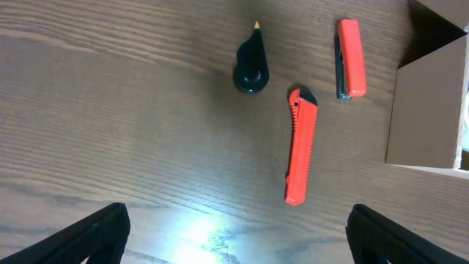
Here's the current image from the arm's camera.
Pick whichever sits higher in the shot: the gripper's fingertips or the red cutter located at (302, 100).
In the shot, the red cutter located at (302, 100) appears higher than the gripper's fingertips.
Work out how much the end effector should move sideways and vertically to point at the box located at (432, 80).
Correction is 8.6 inches to the right and 0.3 inches up.
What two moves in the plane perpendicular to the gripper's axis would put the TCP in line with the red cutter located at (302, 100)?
To line the gripper up with the red cutter located at (302, 100) in its own frame, it should move 3.4 inches to the right and 1.0 inches down.
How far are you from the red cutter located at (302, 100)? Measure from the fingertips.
My estimate: 9.5 inches.
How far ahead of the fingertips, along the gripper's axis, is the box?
Looks like 7.5 inches.
